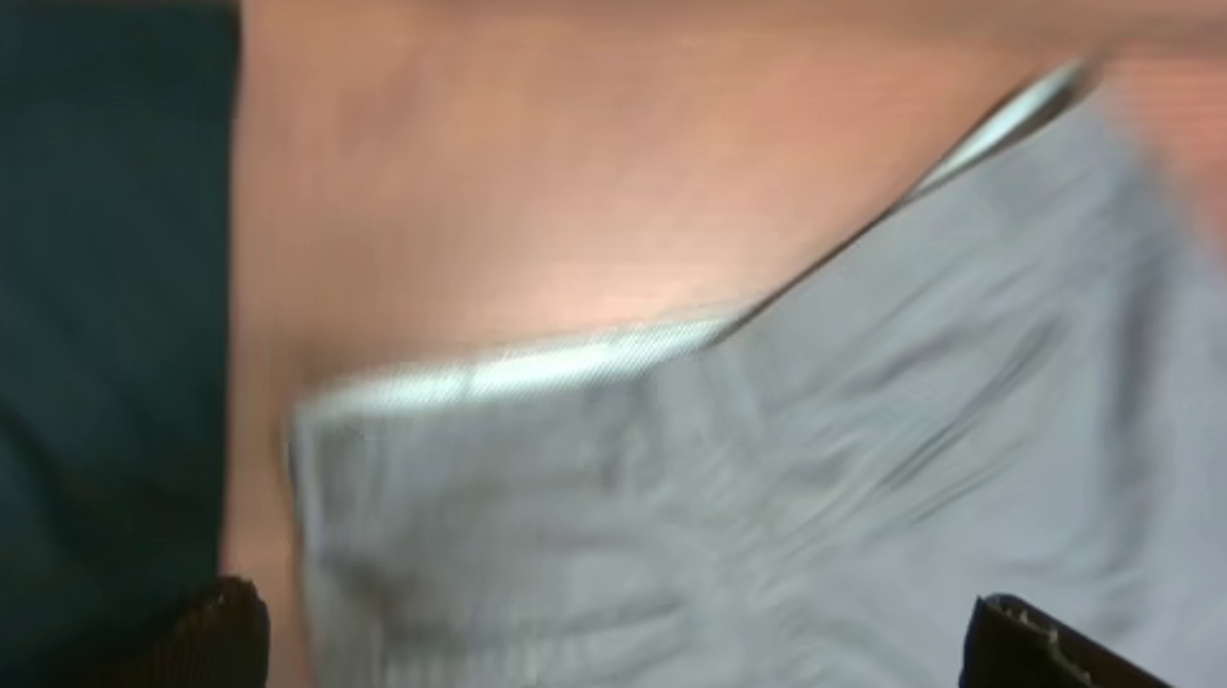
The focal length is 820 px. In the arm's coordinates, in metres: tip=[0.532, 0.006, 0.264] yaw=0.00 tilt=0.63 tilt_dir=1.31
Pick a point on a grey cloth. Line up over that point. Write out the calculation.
Grey cloth: at (648, 567)
Where the gripper would land: (504, 503)
Gap right in the picture ≈ 0.064 m
Gap up in the picture ≈ -0.028 m
Picture right, in the arm's axes = (cos(yaw), sin(yaw)) = (cos(0.00), sin(0.00)) = (1.000, 0.000)
Picture up, in the arm's axes = (-sin(yaw), cos(yaw)) = (0.000, 1.000)
Move = gap right × picture right + gap up × picture up = 0.064 × (1.000, 0.000) + (-0.028) × (0.000, 1.000) = (0.064, -0.028) m
Target = tip + move = (0.532, 0.006) + (0.064, -0.028) = (0.596, -0.022) m
Distance to move = √(0.064² + (-0.028)²) = 0.070 m
Lined up already (within 0.02 m)? 0.070 ≥ 0.02, so no
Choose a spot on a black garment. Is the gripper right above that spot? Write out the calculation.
Black garment: at (18, 112)
Where the gripper would land: (504, 503)
Gap right in the picture ≈ -0.198 m
Gap up in the picture ≈ 0.153 m
Picture right, in the arm's axes = (cos(yaw), sin(yaw)) = (cos(0.00), sin(0.00)) = (1.000, 0.000)
Picture up, in the arm's axes = (-sin(yaw), cos(yaw)) = (0.000, 1.000)
Move = gap right × picture right + gap up × picture up = -0.198 × (1.000, 0.000) + 0.153 × (0.000, 1.000) = (-0.198, 0.153) m
Target = tip + move = (0.532, 0.006) + (-0.198, 0.153) = (0.334, 0.159) m
Distance to move = √((-0.198)² + 0.153²) = 0.250 m
Lined up (within 0.02 m)? 0.250 ≥ 0.02, so no
